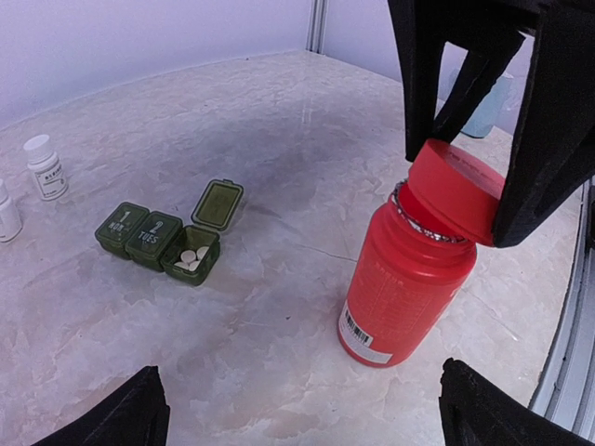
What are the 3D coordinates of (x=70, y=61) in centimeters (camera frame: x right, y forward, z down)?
(-40.7, 43.7, -28.9)

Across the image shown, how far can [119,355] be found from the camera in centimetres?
16.5

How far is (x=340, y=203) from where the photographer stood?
292mm

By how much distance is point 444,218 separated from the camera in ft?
0.35

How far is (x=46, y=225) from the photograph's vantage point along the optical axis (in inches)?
9.27

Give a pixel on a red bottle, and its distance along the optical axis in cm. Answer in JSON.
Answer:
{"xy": [409, 269], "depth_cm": 12.4}

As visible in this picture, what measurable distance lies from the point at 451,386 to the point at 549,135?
0.253 ft

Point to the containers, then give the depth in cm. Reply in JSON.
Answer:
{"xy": [167, 237], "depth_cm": 20.9}

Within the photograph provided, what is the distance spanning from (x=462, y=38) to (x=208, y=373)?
0.20m

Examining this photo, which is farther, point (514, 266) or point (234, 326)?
point (514, 266)

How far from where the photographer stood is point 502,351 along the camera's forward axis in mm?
186

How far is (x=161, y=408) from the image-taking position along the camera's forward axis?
91mm

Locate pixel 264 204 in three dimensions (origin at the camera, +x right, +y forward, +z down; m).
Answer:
(-0.029, 0.281, -0.016)

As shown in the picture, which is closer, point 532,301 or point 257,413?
point 257,413

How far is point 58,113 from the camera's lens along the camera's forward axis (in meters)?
0.41

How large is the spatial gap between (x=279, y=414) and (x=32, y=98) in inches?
24.52

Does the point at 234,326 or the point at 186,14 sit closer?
the point at 234,326

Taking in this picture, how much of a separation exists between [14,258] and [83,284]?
8.6 centimetres

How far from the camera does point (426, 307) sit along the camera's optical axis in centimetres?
13.5
